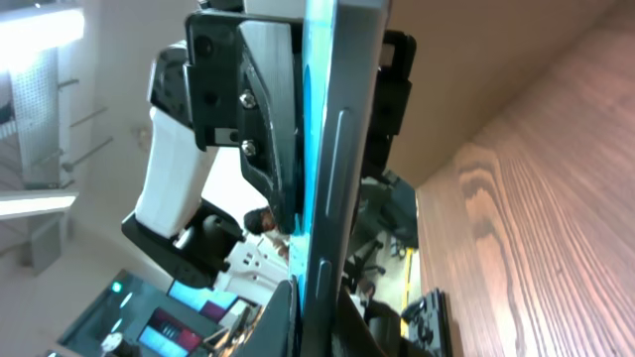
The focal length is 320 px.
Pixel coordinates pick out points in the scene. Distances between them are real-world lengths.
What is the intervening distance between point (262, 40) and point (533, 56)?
2.568 ft

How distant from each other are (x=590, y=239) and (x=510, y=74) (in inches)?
17.70

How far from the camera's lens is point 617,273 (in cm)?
34.6

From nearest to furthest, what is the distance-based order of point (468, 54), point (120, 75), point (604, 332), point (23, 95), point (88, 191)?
1. point (604, 332)
2. point (468, 54)
3. point (23, 95)
4. point (120, 75)
5. point (88, 191)

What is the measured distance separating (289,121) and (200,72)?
2.40 inches

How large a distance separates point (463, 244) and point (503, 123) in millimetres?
306

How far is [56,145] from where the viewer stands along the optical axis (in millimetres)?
2490

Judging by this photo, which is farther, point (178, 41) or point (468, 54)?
point (178, 41)

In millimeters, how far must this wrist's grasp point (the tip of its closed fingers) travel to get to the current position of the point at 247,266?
328

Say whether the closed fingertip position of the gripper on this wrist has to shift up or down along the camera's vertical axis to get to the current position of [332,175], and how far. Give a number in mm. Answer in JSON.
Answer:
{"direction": "up", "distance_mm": 35}

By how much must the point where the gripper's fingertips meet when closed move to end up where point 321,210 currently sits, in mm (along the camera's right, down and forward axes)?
(2, -29, -33)

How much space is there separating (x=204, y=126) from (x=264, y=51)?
0.198ft

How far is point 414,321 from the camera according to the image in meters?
0.545

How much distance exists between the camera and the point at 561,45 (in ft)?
2.162

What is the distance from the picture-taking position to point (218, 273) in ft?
1.285

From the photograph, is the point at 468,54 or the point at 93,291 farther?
the point at 93,291

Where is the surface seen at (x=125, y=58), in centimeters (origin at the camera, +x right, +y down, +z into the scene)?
(-148.1, -93.8, 250.1)

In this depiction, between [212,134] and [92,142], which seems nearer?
[212,134]

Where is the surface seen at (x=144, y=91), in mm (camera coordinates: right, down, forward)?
(-1393, -703, 2618)

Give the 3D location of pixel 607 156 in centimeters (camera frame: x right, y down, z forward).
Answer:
(40.1, -2.9, 43.6)

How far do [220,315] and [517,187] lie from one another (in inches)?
62.90

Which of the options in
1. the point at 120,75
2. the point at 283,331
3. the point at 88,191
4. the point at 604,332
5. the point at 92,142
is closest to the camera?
the point at 283,331

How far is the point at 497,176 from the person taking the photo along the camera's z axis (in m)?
0.626

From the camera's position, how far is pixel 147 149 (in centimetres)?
288.3

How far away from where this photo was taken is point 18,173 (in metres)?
2.244

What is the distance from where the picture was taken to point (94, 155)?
297.0cm

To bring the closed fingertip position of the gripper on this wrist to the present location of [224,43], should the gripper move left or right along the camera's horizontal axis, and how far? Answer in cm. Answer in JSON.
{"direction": "left", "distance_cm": 3.4}
